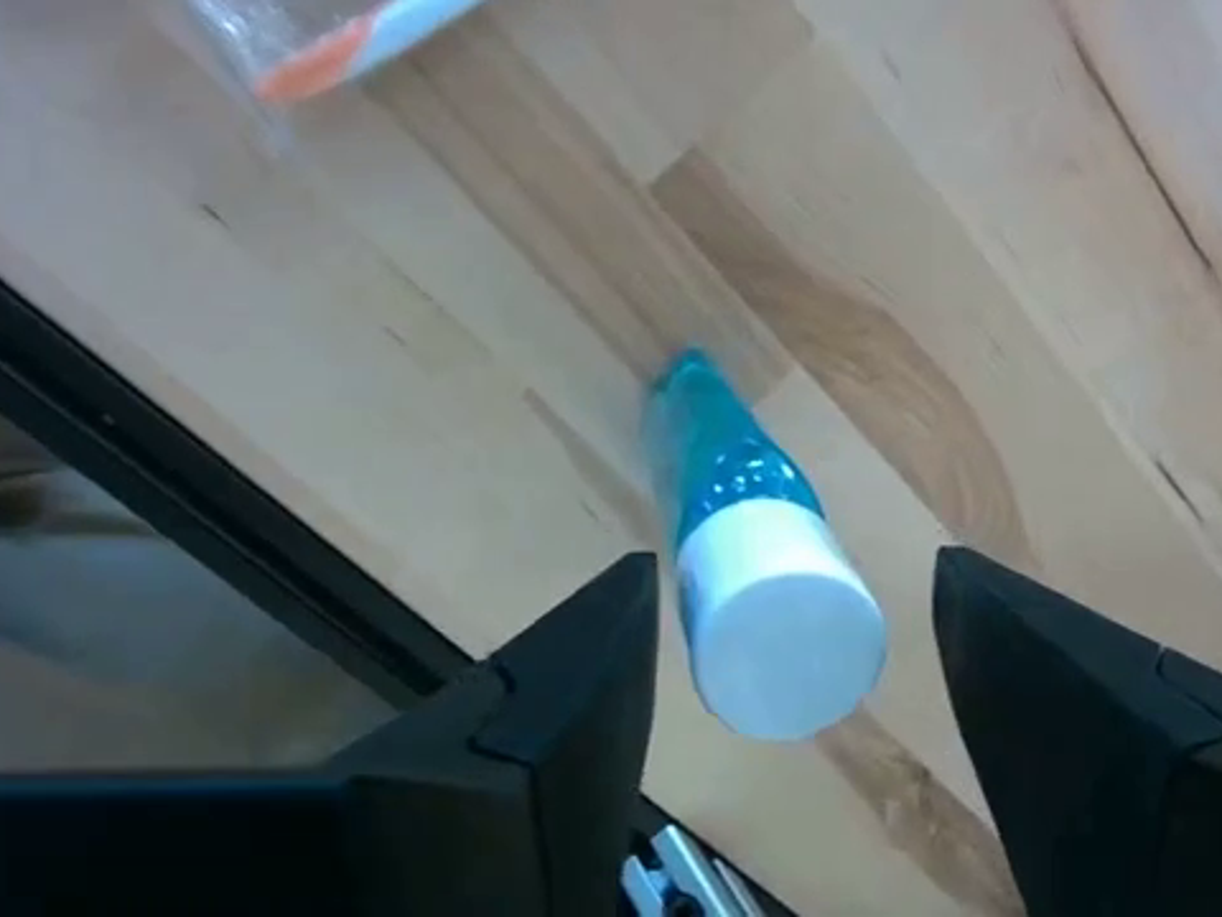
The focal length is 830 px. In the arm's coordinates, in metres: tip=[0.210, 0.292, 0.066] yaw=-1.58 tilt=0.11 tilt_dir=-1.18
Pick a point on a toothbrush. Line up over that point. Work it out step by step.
Toothbrush: at (283, 85)
Going straight down, the gripper lands at: (816, 590)
Offset right in the picture ≈ -0.085 m
Offset up in the picture ≈ 0.066 m
Picture right, in the arm's axes = (cos(yaw), sin(yaw)) = (cos(-1.58), sin(-1.58)) = (-0.009, -1.000)
Picture up, in the arm's axes = (-sin(yaw), cos(yaw)) = (1.000, -0.009)
Move = offset right × picture right + offset up × picture up = -0.085 × (-0.009, -1.000) + 0.066 × (1.000, -0.009) = (0.067, 0.084) m
Target = tip + move = (0.210, 0.292) + (0.067, 0.084) = (0.277, 0.376) m
Distance to move = √(0.067² + 0.084²) = 0.107 m
Lined up to begin with (within 0.02 m)? 0.107 ≥ 0.02, so no
